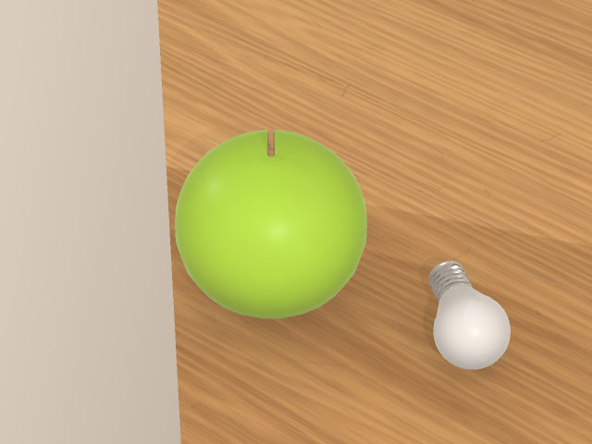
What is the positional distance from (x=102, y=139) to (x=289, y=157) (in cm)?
18.8

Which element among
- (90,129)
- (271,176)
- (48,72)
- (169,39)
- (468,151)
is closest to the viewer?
(48,72)

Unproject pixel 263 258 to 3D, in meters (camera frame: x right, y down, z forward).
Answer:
(-0.011, 0.012, 0.565)

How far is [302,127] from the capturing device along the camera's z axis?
2.276 ft

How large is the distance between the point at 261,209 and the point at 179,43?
7.66 inches

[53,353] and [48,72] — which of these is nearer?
[48,72]

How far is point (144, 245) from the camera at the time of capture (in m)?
0.44

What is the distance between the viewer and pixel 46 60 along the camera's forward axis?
0.35m

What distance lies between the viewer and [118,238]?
42.1cm

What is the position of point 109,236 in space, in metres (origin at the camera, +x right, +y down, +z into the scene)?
(-0.046, 0.004, 0.413)

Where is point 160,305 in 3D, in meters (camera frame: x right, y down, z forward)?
(-0.038, 0.024, 0.470)

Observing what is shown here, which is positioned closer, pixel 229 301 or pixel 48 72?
pixel 48 72

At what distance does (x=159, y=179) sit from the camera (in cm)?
44.6

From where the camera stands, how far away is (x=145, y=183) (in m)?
0.43

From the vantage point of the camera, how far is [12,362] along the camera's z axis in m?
0.36

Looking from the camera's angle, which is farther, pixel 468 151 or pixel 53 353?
pixel 468 151

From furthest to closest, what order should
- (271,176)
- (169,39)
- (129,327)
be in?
(169,39), (271,176), (129,327)

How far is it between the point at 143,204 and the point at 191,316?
175mm

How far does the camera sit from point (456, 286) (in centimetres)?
59.0

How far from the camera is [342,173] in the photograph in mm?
584

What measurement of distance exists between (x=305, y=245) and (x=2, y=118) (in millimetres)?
244

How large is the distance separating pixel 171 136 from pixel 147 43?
0.28 metres

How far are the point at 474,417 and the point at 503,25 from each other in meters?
0.24
